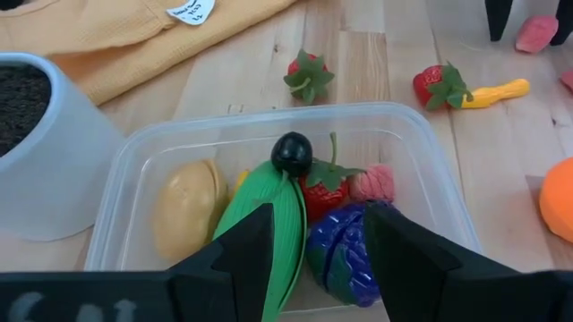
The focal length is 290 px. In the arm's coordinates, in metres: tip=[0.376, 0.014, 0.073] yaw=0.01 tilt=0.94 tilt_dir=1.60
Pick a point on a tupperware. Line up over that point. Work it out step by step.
Tupperware: pixel (269, 121)
Going straight down, the gripper lands at: (312, 247)
Offset right in the image ≈ -0.022 m
Offset up in the image ≈ 0.067 m
Image right, in the arm's axes = (cos(yaw), sin(yaw)) = (cos(0.01), sin(0.01)) = (1.000, 0.010)
Image up, in the arm's axes = (-sin(yaw), cos(yaw)) = (-0.010, 1.000)
Move = offset right × image right + offset up × image up = -0.022 × (1.000, 0.010) + 0.067 × (-0.010, 1.000) = (-0.023, 0.067) m
Goal = tip + move = (0.376, 0.014) + (-0.023, 0.067) = (0.353, 0.081) m
Distance to move = √((-0.023)² + 0.067²) = 0.071 m
Lined up before moving (within 0.02 m)? 0.071 ≥ 0.02, so no
